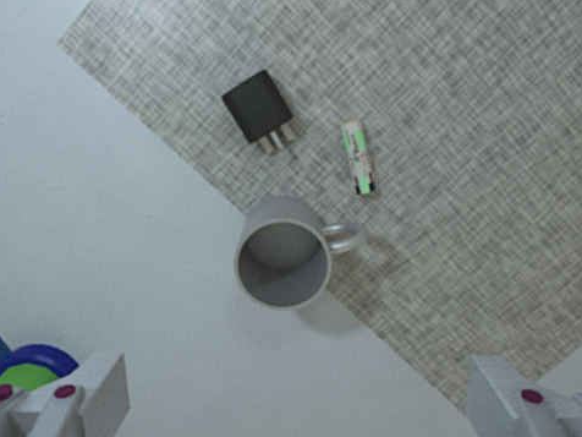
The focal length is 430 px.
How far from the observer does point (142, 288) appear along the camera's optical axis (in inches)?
16.86

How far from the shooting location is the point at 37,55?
37.4cm

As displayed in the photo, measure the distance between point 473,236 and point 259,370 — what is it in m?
0.256

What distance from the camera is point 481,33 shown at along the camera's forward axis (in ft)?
1.229

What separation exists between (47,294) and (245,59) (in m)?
0.298

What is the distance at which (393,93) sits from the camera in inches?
15.17

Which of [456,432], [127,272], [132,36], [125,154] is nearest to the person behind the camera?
[132,36]

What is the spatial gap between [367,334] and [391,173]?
168mm

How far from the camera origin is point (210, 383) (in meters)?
0.456

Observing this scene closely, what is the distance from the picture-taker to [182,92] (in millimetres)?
382

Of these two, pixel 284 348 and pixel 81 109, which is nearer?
pixel 81 109

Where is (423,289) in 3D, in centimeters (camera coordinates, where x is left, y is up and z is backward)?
(-13.3, -7.1, -43.2)

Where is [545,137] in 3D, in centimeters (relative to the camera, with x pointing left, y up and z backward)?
(-23.4, 7.4, -39.7)

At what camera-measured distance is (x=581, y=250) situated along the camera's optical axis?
16.74 inches

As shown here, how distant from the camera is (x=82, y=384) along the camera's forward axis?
0.353 ft

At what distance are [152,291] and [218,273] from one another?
6.9cm
